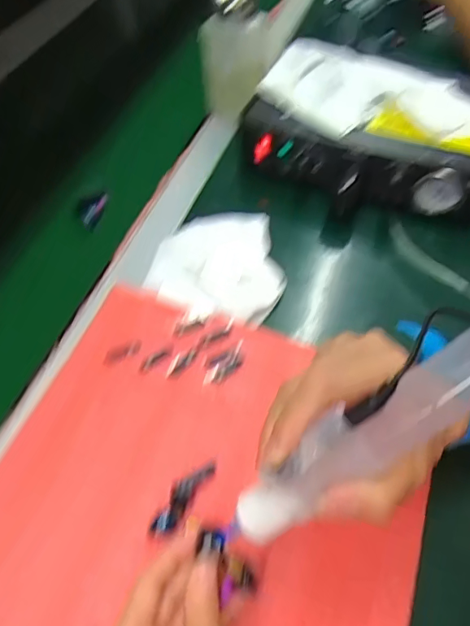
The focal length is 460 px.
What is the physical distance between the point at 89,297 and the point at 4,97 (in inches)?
19.87

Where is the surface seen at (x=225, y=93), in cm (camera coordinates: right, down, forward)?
(-1.1, -25.9, 54.8)

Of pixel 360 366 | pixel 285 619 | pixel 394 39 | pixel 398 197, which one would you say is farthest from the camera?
pixel 394 39

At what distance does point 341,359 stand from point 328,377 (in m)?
0.012

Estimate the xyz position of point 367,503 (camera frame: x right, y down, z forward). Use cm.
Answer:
(5.5, 8.0, 19.4)

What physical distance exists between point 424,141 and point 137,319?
295 millimetres

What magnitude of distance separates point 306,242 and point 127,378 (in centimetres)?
21.9

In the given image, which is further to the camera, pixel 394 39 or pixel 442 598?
pixel 394 39

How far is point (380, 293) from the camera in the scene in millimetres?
400

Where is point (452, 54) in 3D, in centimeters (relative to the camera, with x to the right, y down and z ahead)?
(30.2, -36.0, 64.6)

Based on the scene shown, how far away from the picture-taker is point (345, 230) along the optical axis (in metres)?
0.452

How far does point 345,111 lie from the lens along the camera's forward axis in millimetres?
476

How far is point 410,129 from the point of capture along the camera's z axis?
1.379 ft

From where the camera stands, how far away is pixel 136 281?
15.21 inches

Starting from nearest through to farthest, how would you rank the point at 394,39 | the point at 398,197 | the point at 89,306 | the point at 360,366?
the point at 360,366 < the point at 89,306 < the point at 398,197 < the point at 394,39

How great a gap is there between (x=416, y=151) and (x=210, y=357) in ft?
0.845

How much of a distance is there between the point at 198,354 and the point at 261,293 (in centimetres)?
7.1

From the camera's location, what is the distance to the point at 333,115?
48.7 centimetres

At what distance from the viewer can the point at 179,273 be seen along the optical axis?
38.7cm

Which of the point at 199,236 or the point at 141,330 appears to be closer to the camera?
the point at 141,330

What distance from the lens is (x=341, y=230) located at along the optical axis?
45.5 centimetres

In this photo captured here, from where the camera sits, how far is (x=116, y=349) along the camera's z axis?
352 mm

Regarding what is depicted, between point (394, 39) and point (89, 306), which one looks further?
point (394, 39)
